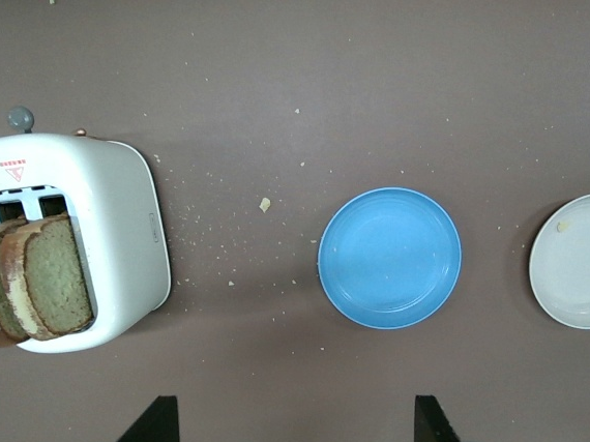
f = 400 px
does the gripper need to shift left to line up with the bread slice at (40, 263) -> yes
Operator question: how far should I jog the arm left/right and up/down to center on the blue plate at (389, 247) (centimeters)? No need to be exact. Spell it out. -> ten centimetres to the right, three centimetres up
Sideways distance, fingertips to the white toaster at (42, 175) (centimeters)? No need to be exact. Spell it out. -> twenty-six centimetres to the left
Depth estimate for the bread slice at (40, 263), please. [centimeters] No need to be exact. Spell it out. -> thirty-five centimetres
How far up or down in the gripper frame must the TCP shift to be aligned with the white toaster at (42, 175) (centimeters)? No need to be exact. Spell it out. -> twelve centimetres up
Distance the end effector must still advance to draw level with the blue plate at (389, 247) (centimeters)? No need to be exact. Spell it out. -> forty centimetres
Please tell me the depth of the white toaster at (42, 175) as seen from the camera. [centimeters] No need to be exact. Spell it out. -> thirty-eight centimetres
